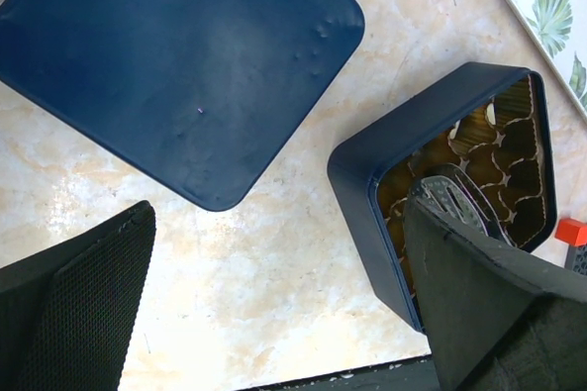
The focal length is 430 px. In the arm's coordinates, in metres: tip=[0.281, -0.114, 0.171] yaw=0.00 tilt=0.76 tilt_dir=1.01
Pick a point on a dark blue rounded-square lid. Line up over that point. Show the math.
Dark blue rounded-square lid: pixel (174, 55)
Spot straight below the gripper: (176, 134)
Error right in the picture: about 0.002 m
Error up in the picture: about 0.050 m
Picture right, in the arm's axes = (cos(yaw), sin(yaw)) = (cos(0.00), sin(0.00)) = (1.000, 0.000)
Picture up, in the arm's axes = (-sin(yaw), cos(yaw)) = (0.000, 1.000)
Move = error right * picture right + error up * picture up = 0.002 * (1.000, 0.000) + 0.050 * (0.000, 1.000) = (0.002, 0.050) m
Goal = tip + move = (0.281, -0.114) + (0.002, 0.050) = (0.283, -0.064) m
Distance to move = sqrt(0.002^2 + 0.050^2) = 0.050 m
Lined up before the move (within 0.02 m)? 0.050 >= 0.02, so no
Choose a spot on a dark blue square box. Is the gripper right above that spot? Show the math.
Dark blue square box: pixel (358, 188)
Spot straight below the gripper: (176, 134)
Error right in the picture: about 0.123 m
Error up in the picture: about -0.045 m
Picture right, in the arm's axes = (cos(yaw), sin(yaw)) = (cos(0.00), sin(0.00)) = (1.000, 0.000)
Picture up, in the arm's axes = (-sin(yaw), cos(yaw)) = (0.000, 1.000)
Move = error right * picture right + error up * picture up = 0.123 * (1.000, 0.000) + (-0.045) * (0.000, 1.000) = (0.123, -0.045) m
Goal = tip + move = (0.281, -0.114) + (0.123, -0.045) = (0.404, -0.159) m
Distance to move = sqrt(0.123^2 + (-0.045)^2) = 0.131 m
Lined up (within 0.02 m)? 0.131 >= 0.02, so no
